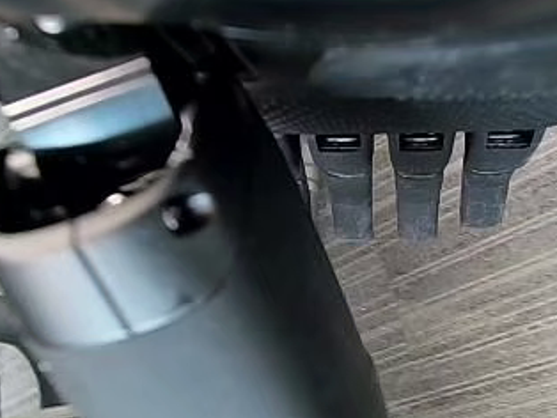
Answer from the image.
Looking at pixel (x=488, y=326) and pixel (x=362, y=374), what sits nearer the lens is pixel (x=362, y=374).
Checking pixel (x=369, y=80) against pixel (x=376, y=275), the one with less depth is pixel (x=369, y=80).
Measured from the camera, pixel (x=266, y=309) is six centimetres away.
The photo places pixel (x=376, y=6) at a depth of five centimetres.
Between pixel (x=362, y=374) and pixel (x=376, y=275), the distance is sixty-six centimetres.
